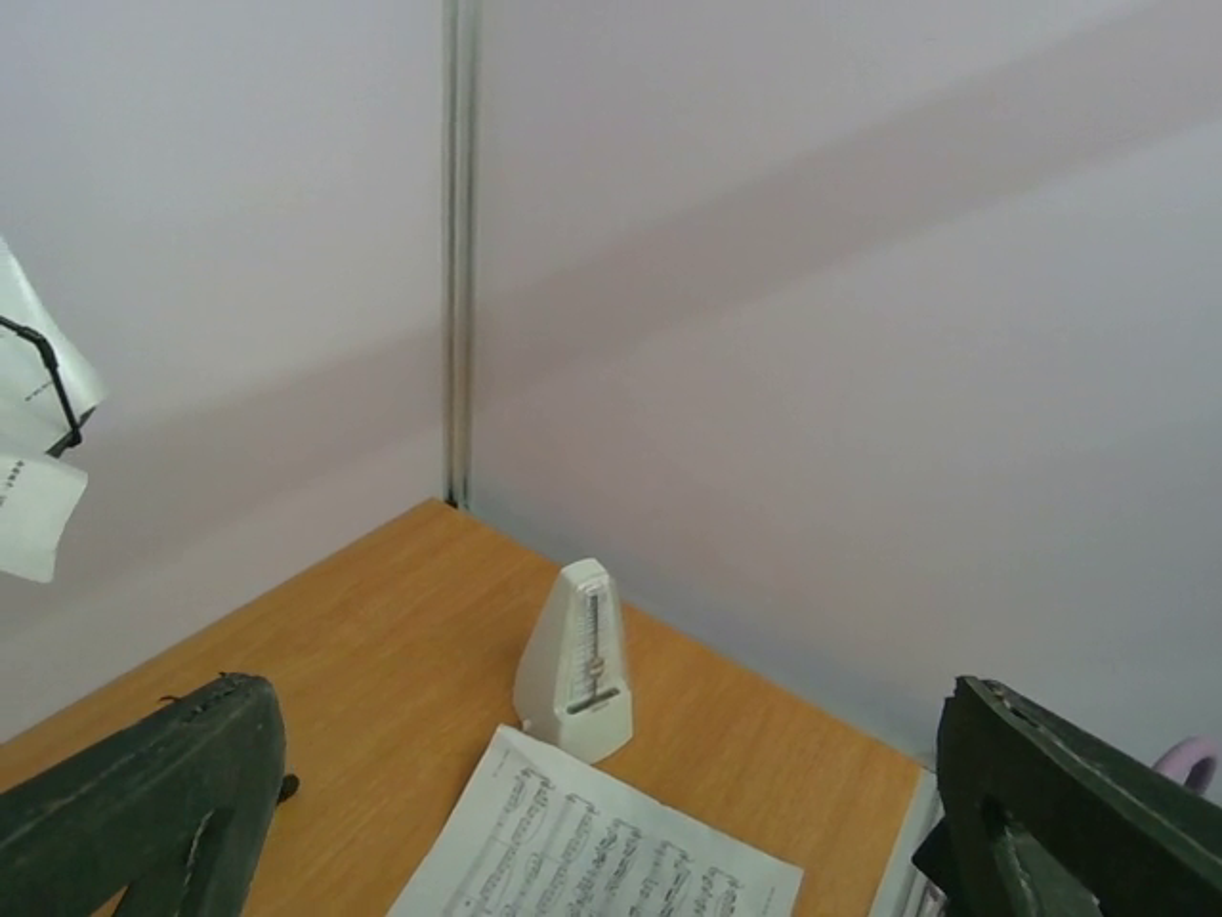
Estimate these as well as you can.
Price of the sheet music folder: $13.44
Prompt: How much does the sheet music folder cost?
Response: The sheet music folder costs $13.44.

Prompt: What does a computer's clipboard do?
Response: It temporarily holds copied or cut content so that it can be pasted somewhere else.

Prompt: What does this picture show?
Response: A white metronome stands on a wooden desk beside a sheet of printed music, with dark gripper fingers at the bottom edges of the view.

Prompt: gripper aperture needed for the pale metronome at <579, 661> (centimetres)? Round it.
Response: It measures about 11 cm.

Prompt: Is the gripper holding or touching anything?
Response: Nothing that can be seen

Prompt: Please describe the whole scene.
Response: A wooden surface sits in a corner between two pale walls, with a white metronome and a sheet of music on it. Some white paper and a thin black rod show at the left edge, and part of a curved lavender object shows at the lower right. Two dark gripper fingers reach in from the bottom corners.

